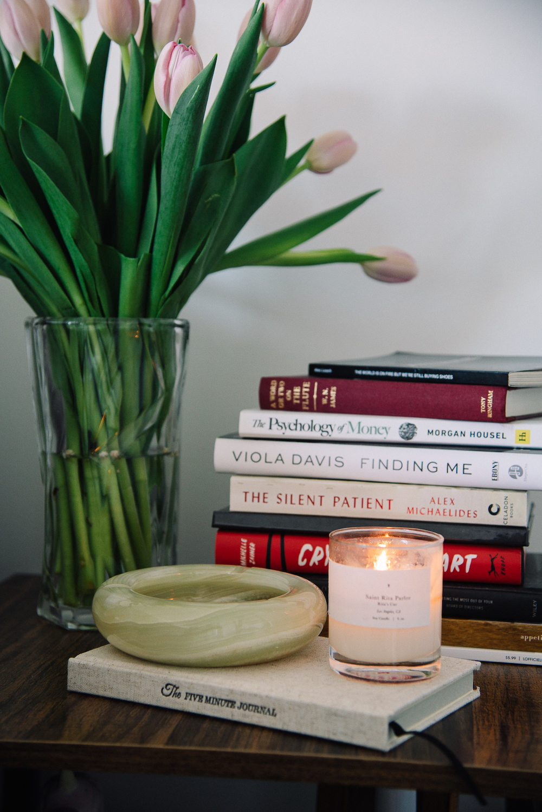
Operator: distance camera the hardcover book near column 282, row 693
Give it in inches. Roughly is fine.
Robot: Its depth is about 22 in.
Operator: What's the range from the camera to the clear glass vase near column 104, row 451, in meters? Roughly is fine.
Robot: Close to 0.72 m.
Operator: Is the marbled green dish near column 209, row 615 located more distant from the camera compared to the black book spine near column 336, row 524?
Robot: No.
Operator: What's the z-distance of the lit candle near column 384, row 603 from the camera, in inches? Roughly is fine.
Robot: It's about 23 in away.
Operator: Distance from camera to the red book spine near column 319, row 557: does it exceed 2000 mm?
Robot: No.
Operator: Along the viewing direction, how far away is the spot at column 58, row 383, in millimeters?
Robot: Close to 722 mm.
